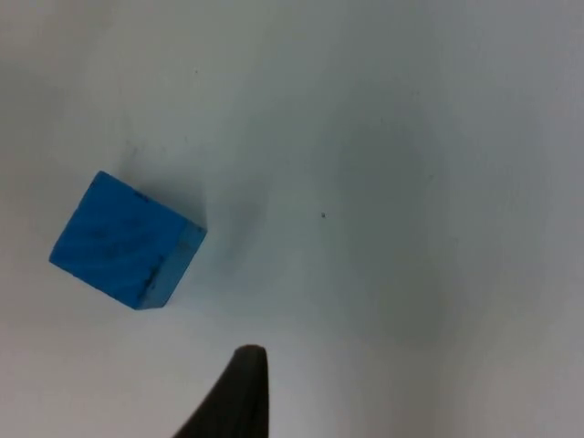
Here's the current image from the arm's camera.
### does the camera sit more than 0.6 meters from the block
No.

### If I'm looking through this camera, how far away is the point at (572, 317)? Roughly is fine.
About 0.30 meters.

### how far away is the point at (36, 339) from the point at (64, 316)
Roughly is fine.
About 0.02 meters.

